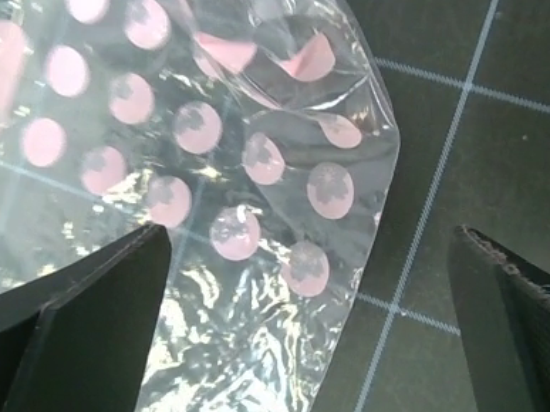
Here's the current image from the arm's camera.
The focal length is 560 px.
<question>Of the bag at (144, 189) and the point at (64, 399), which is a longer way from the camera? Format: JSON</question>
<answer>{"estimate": "bag at (144, 189)"}</answer>
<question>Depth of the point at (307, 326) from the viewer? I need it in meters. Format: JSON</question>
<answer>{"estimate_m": 0.269}</answer>
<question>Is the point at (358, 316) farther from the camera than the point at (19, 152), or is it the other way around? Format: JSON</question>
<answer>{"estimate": "point at (19, 152)"}</answer>
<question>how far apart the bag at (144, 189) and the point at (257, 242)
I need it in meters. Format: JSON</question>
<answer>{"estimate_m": 0.066}</answer>
